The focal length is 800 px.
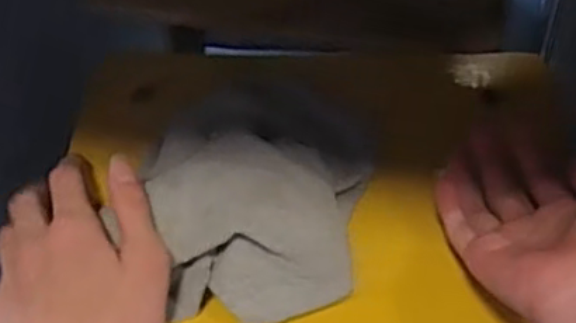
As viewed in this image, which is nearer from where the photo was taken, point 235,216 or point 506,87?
point 235,216

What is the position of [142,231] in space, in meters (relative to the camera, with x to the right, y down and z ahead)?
(-0.080, 0.039, 0.464)

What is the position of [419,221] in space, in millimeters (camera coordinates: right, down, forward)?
(84, 38, 509)

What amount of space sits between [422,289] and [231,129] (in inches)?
6.26

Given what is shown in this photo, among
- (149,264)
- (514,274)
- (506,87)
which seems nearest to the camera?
(514,274)

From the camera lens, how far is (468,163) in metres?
0.508

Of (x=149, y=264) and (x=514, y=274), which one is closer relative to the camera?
(x=514, y=274)

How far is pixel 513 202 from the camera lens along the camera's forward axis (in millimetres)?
484

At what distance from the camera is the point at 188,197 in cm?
47.7

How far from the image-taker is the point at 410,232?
0.505 meters

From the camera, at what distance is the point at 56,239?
18.36 inches

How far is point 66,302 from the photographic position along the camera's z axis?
1.470 feet

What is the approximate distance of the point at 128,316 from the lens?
0.442m

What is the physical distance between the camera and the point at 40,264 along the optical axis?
0.459m

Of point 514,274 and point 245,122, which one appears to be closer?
point 514,274

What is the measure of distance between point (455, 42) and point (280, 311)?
309mm

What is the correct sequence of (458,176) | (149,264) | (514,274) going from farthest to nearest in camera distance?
(458,176) > (149,264) > (514,274)

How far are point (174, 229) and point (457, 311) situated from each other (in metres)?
0.176

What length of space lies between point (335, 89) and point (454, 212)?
0.654 ft

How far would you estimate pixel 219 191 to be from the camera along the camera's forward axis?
472 millimetres

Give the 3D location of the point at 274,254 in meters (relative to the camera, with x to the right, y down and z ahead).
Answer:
(-0.007, 0.054, 0.473)

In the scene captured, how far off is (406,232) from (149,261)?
158 mm
